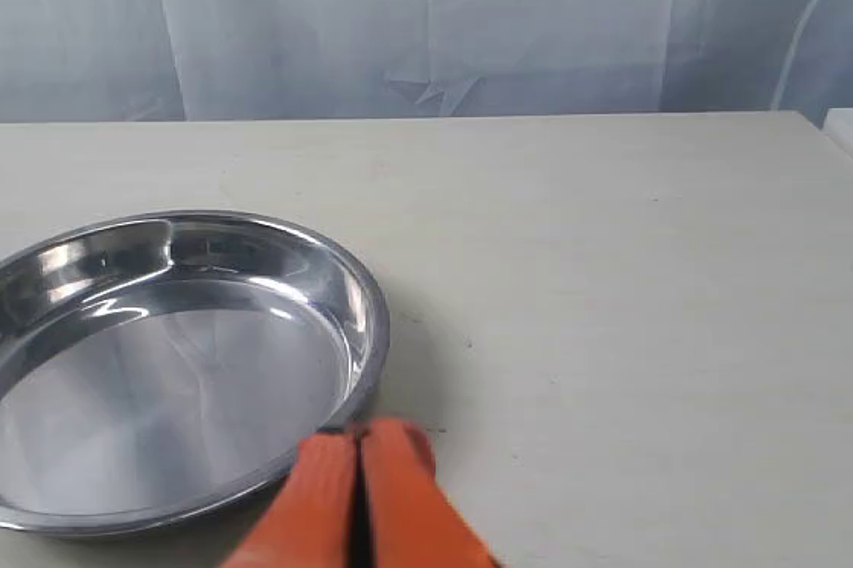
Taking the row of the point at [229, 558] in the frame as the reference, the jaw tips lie above it.
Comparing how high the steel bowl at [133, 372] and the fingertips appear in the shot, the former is higher.
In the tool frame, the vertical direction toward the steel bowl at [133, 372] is down.
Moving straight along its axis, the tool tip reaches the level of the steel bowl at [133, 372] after 0.261 m.
